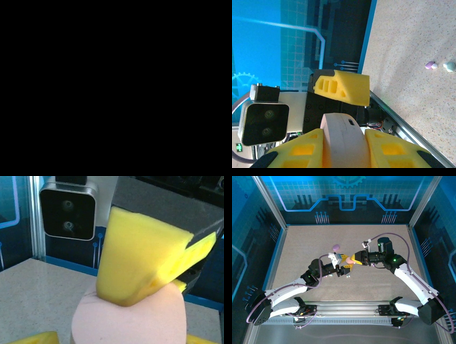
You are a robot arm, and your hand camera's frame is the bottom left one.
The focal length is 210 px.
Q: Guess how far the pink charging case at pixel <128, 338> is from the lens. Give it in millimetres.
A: 67mm
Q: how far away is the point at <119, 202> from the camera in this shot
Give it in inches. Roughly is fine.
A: 3in
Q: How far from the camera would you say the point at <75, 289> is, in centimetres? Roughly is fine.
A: 65cm
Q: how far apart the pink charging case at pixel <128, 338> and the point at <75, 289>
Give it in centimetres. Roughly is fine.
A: 60cm
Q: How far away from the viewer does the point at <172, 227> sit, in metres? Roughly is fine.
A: 0.08m
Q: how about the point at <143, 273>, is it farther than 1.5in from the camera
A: yes
